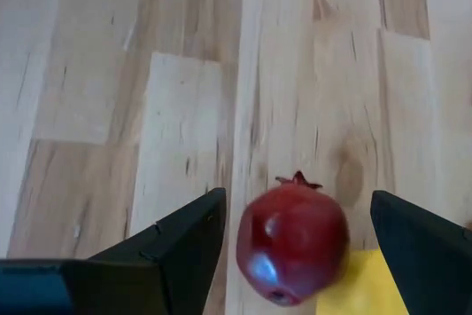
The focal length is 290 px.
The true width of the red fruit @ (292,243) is 0.047 m.
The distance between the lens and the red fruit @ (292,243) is 0.105 m.
